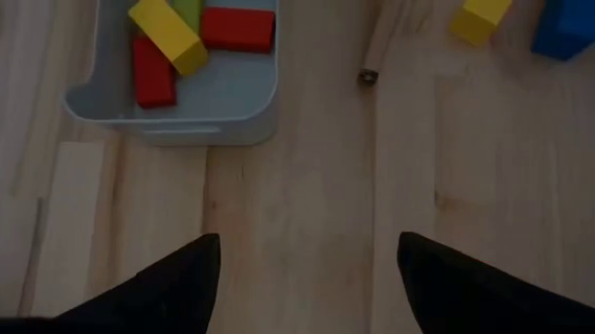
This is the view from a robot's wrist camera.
In normalised coordinates running from -1 at the left edge to +1 at the right edge, is the blue cube seen at x=572, y=17's horizontal coordinate negative or positive?
[a] positive
[b] negative
a
Which side edge of the frame is the blue cube seen at x=572, y=17 farthest from: right or left?
[a] right
[b] left
b
